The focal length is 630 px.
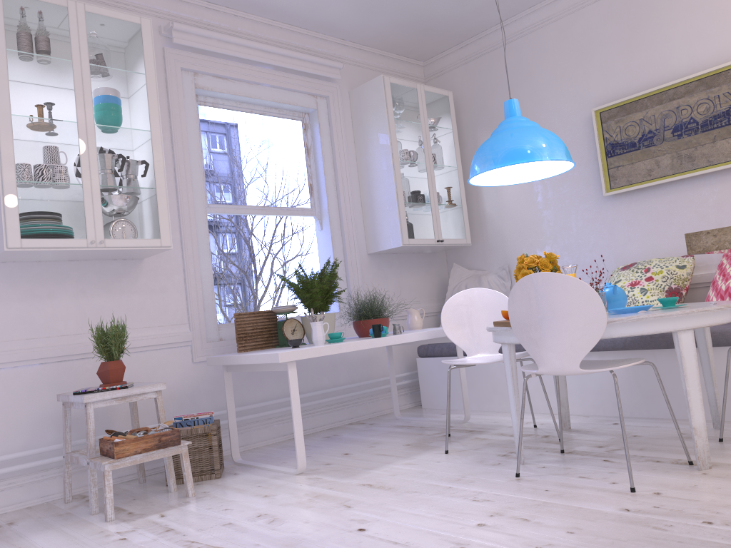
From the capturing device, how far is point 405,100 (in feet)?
16.1

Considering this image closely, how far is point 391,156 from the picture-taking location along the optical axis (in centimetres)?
473

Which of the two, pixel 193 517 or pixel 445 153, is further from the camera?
pixel 445 153

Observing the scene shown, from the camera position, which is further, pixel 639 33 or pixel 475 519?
pixel 639 33

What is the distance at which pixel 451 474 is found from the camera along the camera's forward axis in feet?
9.36

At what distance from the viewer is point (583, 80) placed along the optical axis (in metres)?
4.58

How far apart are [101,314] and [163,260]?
49 centimetres

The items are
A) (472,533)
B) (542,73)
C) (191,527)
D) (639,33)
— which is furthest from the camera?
(542,73)

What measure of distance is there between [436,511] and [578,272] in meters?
2.81

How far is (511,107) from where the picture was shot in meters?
3.38

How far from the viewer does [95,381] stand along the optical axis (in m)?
3.48

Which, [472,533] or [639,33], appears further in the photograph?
[639,33]

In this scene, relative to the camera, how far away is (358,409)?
4.69m

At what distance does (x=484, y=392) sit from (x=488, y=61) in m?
2.68

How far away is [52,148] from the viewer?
3.11 meters

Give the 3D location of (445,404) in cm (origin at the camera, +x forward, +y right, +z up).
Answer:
(469, 59, -97)

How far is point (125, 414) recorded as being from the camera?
357 cm

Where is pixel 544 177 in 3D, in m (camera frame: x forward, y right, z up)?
(3.60, 1.02, 0.55)

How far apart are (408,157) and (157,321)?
7.34 ft

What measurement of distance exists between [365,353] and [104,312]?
6.46ft

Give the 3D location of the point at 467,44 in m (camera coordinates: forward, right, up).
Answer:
(5.28, 0.85, 1.91)

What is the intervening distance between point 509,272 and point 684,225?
139cm

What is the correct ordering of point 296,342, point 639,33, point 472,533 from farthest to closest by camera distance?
1. point 639,33
2. point 296,342
3. point 472,533
